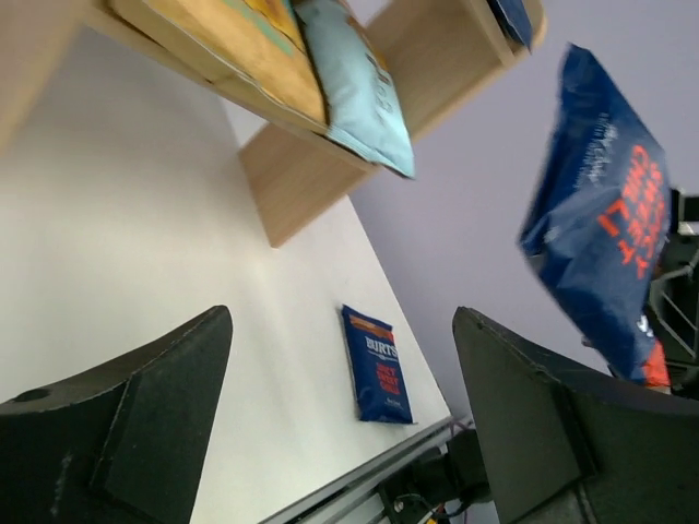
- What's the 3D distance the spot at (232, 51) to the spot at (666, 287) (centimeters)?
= 36.3
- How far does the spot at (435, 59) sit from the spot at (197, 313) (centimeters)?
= 43.7
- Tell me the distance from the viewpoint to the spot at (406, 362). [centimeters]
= 82.7
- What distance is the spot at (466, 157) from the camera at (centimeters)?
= 96.3
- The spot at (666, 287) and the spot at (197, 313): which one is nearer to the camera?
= spot at (666, 287)
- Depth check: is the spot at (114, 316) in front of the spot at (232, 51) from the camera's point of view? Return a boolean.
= False
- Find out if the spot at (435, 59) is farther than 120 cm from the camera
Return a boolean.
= False
